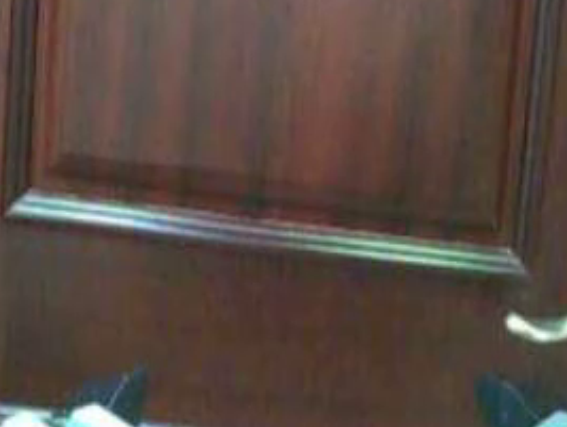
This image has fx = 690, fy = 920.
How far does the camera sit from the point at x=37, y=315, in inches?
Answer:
22.8 inches
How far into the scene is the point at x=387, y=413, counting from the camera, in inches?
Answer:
23.3 inches
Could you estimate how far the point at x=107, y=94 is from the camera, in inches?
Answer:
22.2 inches
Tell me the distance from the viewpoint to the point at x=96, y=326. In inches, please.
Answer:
22.9 inches
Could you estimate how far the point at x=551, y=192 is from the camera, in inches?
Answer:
22.6 inches
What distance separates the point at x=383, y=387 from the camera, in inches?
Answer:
23.2 inches
